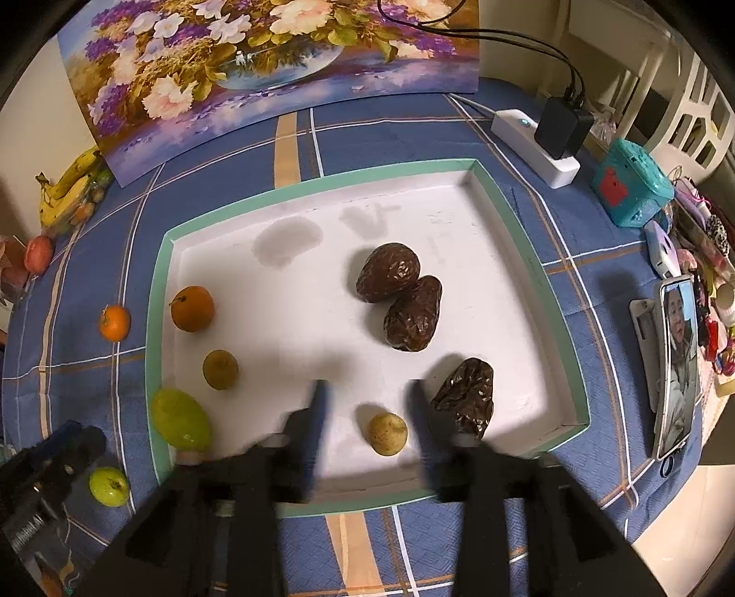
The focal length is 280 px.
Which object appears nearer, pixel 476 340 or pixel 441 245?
pixel 476 340

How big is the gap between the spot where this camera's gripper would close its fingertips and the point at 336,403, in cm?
5.2

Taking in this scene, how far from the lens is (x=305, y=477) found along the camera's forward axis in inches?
2.65

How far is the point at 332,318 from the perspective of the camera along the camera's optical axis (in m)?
0.193

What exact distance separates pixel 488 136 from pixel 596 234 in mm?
169

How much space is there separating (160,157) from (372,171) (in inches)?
13.50

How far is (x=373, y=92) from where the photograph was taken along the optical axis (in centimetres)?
29.5

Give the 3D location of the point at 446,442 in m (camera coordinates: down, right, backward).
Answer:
(0.038, 0.024, -0.075)

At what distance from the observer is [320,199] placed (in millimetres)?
222

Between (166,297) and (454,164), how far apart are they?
272mm

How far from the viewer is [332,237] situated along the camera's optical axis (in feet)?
0.709

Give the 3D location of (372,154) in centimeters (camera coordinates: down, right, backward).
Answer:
(-15.9, 0.6, -24.8)

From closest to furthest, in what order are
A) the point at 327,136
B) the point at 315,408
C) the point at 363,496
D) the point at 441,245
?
the point at 315,408
the point at 363,496
the point at 441,245
the point at 327,136

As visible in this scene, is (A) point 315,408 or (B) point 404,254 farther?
(B) point 404,254

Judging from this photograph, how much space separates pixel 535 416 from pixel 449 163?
21.0 cm

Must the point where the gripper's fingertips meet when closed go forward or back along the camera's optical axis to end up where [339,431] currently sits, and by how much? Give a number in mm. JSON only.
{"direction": "forward", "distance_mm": 37}

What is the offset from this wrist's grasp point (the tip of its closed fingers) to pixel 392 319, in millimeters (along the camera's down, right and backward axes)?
(-34, 14, -34)

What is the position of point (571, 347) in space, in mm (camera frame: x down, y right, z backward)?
(21, 133, -147)

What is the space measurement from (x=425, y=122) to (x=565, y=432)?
33.9 cm

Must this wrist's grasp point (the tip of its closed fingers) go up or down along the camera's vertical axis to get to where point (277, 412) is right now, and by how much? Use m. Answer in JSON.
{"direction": "down", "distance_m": 0.028}

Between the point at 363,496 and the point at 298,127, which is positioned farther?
the point at 298,127

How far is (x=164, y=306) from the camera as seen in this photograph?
7.56 inches

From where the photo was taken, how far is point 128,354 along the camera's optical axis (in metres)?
0.194

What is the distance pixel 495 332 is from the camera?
182 mm

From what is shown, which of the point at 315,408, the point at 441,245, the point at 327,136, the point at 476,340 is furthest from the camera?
the point at 327,136

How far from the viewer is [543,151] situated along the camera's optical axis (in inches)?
8.60

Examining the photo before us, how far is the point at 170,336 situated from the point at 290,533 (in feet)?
0.580
